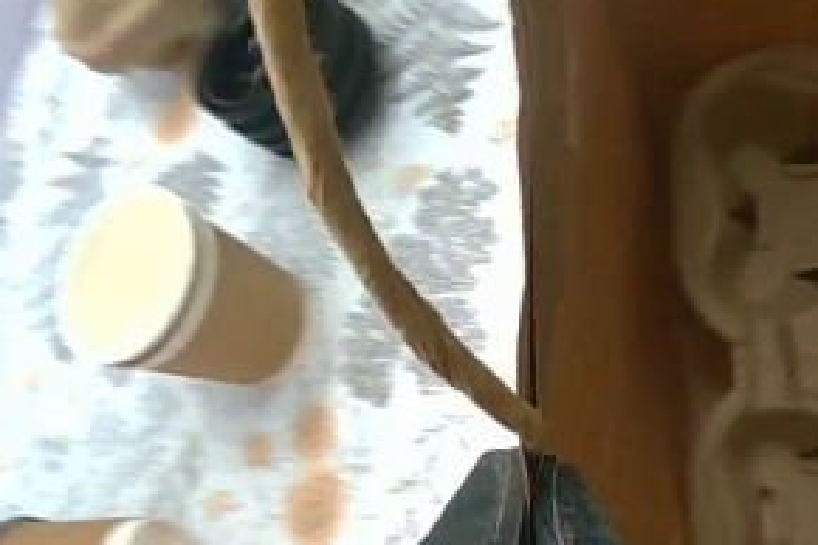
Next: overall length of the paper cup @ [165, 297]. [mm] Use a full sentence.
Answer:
From one end to the other, the paper cup @ [165, 297] is roughly 118 mm.
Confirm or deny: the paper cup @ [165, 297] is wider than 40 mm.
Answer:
Yep.
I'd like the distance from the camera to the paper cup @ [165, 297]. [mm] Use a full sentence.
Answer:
Looking through the camera, the paper cup @ [165, 297] is about 503 mm away.
